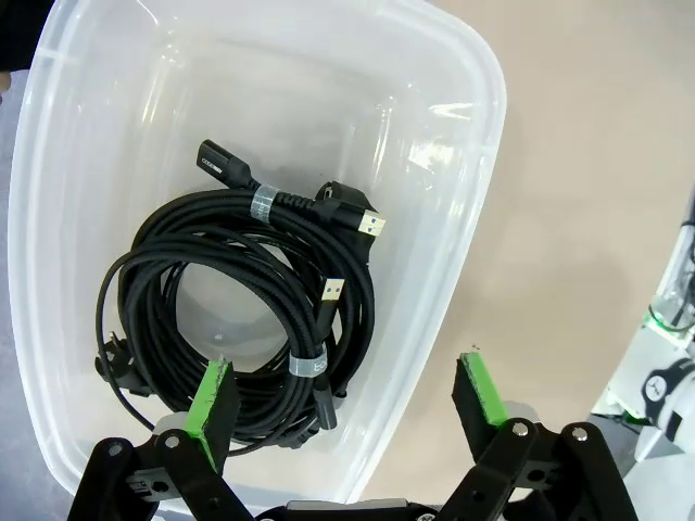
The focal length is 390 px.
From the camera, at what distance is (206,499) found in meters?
0.074

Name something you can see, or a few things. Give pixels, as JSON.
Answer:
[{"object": "clear plastic bin", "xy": [456, 250]}, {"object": "coiled cables", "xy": [251, 315]}]

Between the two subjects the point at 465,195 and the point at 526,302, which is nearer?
the point at 465,195

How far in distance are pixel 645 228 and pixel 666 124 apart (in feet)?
0.368

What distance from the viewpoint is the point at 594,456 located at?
0.261ft

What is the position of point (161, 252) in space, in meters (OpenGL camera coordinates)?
(-0.104, 0.009, -0.205)

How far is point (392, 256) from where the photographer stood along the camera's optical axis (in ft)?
0.949

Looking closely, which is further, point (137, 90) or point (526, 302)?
point (526, 302)

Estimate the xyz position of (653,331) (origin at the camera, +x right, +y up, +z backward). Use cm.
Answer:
(50.9, -10.6, -50.7)

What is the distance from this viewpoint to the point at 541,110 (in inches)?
10.53

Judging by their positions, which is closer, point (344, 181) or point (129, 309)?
point (129, 309)

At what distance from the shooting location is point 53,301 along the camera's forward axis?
18.5 cm

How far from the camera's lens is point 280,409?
0.232 m

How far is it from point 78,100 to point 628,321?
513 millimetres

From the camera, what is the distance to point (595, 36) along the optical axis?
0.249 m

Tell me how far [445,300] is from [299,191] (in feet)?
0.427

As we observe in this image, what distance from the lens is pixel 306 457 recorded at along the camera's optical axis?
352mm

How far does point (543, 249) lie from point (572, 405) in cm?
21.2
